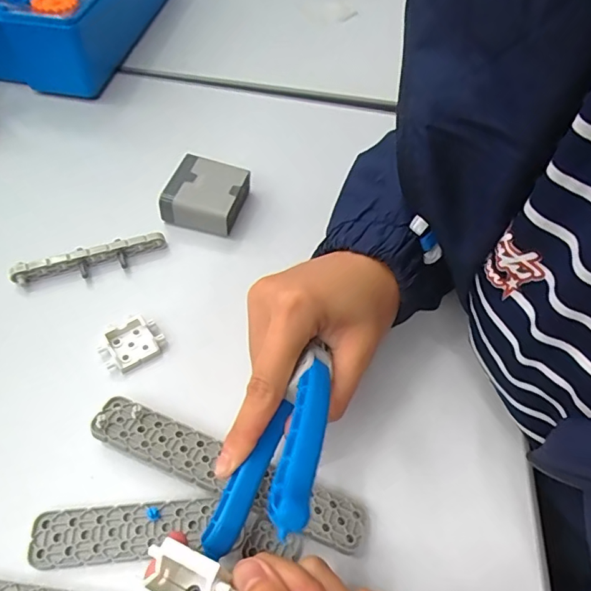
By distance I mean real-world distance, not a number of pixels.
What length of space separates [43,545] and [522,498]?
24.3 centimetres

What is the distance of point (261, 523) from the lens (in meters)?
0.243

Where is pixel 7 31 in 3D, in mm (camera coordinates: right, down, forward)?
(-231, -212, 391)

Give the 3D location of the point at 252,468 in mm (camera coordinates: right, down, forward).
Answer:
(-20, 82, 229)

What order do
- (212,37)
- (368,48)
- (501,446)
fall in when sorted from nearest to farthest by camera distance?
(501,446)
(212,37)
(368,48)

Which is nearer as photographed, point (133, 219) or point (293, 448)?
point (293, 448)

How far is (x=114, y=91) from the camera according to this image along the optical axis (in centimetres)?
43.8

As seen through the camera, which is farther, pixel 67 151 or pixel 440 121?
pixel 67 151

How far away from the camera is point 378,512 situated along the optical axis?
25.2cm

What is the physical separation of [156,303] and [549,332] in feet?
0.739

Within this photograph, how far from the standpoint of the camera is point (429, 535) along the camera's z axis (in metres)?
0.248

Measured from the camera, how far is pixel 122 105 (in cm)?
43.8

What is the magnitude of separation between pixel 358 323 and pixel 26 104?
0.367 metres

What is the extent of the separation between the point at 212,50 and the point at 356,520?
0.535m

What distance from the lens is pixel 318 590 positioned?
19.5cm

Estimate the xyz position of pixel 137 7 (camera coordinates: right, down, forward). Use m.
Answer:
(-0.153, -0.279, 0.472)

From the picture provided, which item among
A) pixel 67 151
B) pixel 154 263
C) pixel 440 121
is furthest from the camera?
pixel 67 151

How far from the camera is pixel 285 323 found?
230 millimetres

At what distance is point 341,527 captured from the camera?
24.2cm

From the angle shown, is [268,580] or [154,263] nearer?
[268,580]

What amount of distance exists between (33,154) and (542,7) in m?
0.374

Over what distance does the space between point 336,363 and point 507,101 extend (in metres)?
0.140

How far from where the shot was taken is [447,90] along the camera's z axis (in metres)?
0.212
